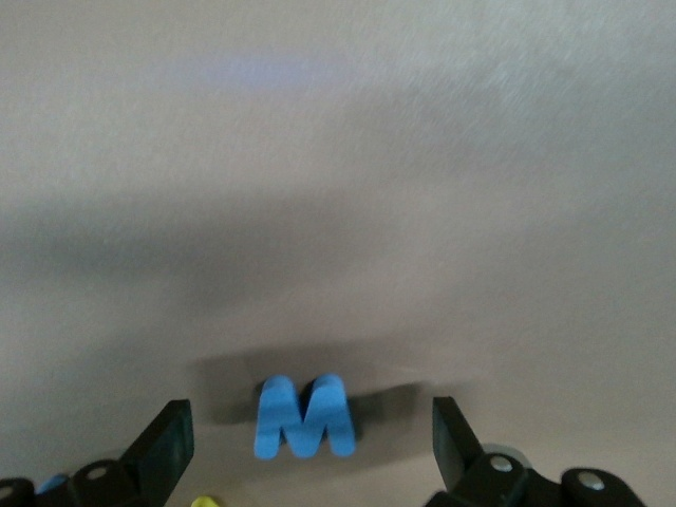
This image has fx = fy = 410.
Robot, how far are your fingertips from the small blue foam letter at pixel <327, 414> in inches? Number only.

0.5

